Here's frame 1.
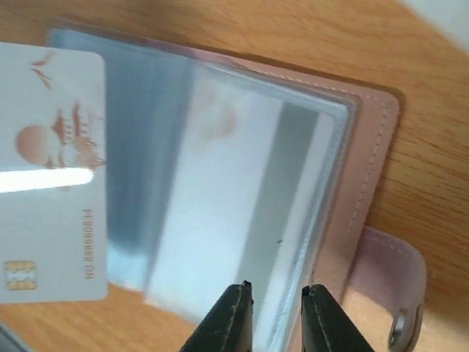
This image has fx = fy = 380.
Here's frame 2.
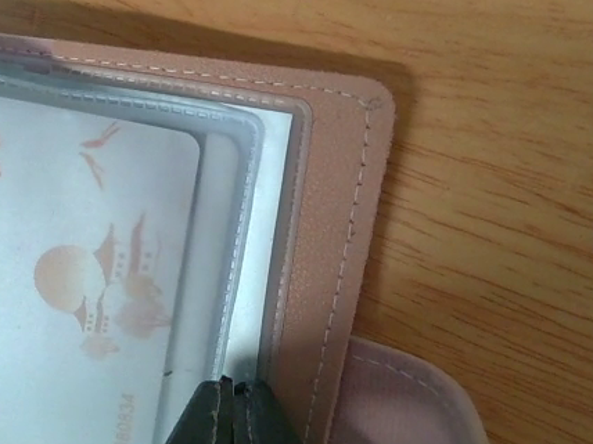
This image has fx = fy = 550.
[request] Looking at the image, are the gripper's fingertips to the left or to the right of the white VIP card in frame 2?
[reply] Right.
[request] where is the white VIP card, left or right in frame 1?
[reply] Left.
